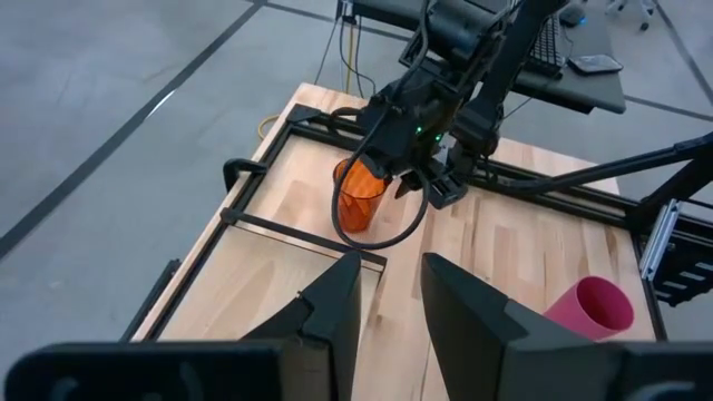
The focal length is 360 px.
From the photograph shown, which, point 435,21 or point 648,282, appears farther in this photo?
point 648,282

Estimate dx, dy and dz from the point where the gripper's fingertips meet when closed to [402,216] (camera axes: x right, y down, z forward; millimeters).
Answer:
(75, 6, 600)

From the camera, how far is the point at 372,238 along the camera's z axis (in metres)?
0.671

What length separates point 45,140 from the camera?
1.762 m

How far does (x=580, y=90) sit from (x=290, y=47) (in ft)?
6.881

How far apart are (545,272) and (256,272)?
0.516 m

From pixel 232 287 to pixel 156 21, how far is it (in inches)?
112.02

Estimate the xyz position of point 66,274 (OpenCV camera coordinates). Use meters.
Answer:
(-1.127, 0.272, 1.370)

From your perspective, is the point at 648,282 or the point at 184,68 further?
the point at 184,68

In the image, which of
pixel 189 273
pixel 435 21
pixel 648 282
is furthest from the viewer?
pixel 648 282

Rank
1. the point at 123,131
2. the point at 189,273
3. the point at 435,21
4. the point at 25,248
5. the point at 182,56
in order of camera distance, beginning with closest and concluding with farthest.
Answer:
the point at 435,21 → the point at 189,273 → the point at 25,248 → the point at 123,131 → the point at 182,56

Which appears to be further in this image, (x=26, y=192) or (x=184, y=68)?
(x=184, y=68)

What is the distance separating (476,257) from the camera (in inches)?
26.28

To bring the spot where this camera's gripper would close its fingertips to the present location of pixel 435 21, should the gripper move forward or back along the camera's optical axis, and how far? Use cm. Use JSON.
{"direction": "forward", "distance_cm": 26.4}

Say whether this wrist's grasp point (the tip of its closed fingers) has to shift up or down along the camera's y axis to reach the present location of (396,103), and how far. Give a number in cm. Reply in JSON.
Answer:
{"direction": "up", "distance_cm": 12.3}

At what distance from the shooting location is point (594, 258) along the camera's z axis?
0.691 m

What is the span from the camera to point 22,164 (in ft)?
5.438

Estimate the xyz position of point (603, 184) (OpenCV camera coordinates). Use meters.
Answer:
(0.537, -0.043, 0.787)

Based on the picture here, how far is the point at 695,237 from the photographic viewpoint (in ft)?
2.349

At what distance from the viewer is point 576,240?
714 mm

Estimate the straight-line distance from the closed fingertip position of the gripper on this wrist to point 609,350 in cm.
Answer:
7.5

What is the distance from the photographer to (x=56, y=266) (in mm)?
1384

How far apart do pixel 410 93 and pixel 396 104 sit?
2.0cm

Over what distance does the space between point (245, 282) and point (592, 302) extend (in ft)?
1.606

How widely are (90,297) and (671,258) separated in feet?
5.864

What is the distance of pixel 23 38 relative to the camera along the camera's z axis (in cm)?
224.6

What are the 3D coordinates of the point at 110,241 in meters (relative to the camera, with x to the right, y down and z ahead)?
(-1.030, 0.154, 1.480)
